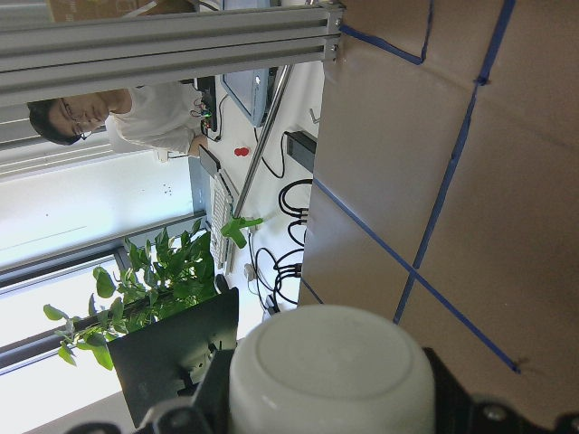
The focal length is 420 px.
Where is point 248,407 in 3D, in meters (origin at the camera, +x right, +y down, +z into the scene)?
(-0.011, 0.049, 0.109)

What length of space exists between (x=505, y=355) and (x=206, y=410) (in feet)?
1.446

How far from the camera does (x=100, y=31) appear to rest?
392mm

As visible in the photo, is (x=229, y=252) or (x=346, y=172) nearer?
(x=346, y=172)

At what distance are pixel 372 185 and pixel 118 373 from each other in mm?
765

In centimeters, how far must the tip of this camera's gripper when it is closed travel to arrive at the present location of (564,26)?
32.4

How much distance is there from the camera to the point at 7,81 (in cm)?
37.4

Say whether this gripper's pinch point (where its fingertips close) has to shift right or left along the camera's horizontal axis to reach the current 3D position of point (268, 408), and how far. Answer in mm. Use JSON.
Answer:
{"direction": "left", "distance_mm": 18}

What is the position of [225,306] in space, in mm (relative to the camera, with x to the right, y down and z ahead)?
(-163, 221, 1042)

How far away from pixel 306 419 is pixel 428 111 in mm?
416

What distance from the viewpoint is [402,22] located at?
17.71 inches

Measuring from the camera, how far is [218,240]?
1.441 metres

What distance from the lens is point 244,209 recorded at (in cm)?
122.8

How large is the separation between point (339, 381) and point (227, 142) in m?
1.133

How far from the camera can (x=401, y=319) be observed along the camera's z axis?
0.603 metres

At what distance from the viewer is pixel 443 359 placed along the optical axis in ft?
1.799

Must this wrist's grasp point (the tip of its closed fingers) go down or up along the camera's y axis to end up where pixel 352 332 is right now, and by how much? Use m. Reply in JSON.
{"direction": "up", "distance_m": 0.022}

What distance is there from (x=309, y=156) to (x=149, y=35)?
0.411m

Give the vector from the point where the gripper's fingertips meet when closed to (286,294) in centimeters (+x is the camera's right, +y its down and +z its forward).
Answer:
(-2.4, 13.3, 87.5)

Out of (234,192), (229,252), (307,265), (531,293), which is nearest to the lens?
(531,293)

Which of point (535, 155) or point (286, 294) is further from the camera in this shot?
point (286, 294)

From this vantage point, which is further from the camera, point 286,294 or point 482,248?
point 286,294

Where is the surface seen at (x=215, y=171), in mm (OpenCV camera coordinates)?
(-239, -144, 1329)

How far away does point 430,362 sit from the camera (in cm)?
13.6

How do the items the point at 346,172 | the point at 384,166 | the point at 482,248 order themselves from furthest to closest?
the point at 346,172, the point at 384,166, the point at 482,248

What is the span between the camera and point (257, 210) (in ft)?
3.742

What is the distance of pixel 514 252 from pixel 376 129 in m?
0.220
